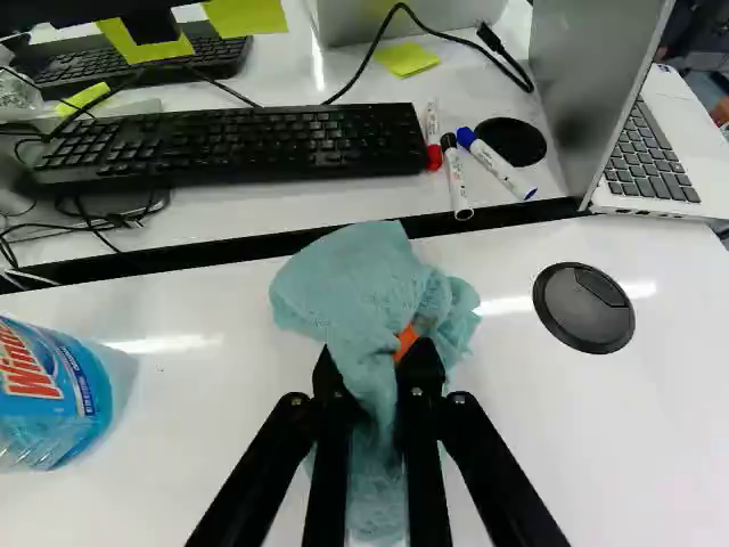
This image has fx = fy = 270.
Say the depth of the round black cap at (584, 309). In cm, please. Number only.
24.5
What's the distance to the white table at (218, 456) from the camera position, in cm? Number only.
20.0
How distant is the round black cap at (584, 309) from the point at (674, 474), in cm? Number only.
13.4
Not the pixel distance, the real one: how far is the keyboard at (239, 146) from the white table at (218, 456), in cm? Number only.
29.3
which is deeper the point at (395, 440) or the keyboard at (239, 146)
keyboard at (239, 146)
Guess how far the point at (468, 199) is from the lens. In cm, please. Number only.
29.6
